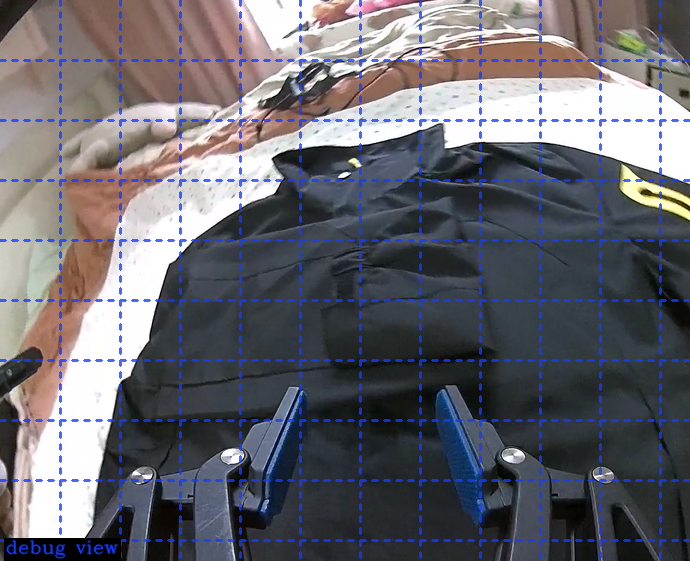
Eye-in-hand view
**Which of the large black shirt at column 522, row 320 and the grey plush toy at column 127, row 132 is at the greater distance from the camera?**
The grey plush toy

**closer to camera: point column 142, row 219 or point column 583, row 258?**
Point column 583, row 258

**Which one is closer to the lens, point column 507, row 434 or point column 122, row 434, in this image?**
Point column 507, row 434

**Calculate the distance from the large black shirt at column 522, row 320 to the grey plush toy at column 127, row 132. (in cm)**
112.8 centimeters

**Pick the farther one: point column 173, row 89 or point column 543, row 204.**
Point column 173, row 89

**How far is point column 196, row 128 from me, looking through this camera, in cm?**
100.0 centimeters

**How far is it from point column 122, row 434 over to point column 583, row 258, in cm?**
46.0 centimeters

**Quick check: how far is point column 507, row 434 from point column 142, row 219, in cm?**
79.6 centimeters

